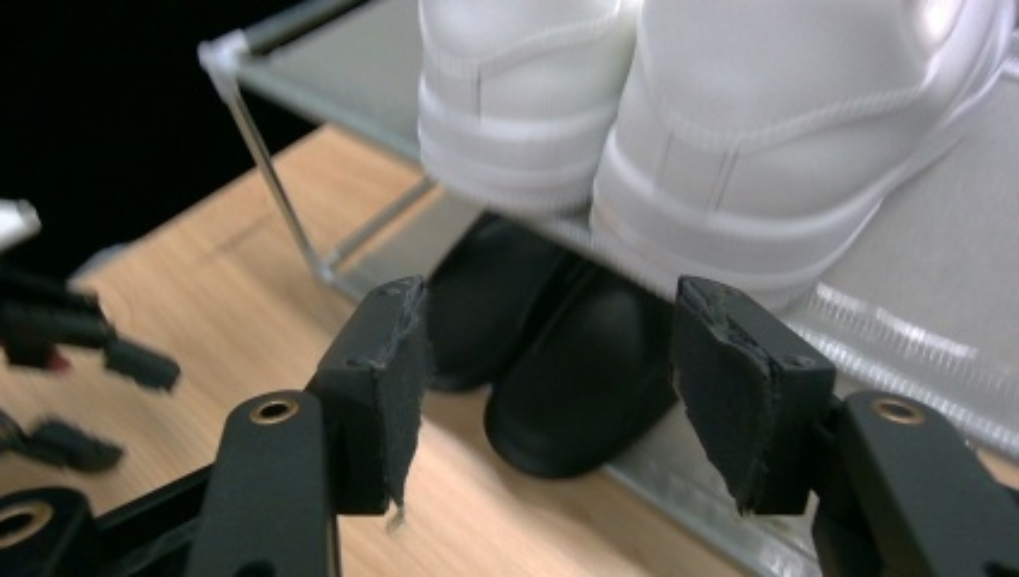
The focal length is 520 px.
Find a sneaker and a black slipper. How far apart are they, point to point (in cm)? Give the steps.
Sneaker: at (529, 58), depth ≈ 16.2 cm
Black slipper: at (585, 393), depth ≈ 33.2 cm
Gap across the image ≈ 14.4 cm
Depth gap = 33.2 − 16.2 = 17.0 cm
Total distance = √(gap across the image² + depth gap²) = √(14.4² + 17.0²) = 22.3 cm
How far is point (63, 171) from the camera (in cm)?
81.6
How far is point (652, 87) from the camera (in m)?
0.157
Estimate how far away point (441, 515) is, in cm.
32.4
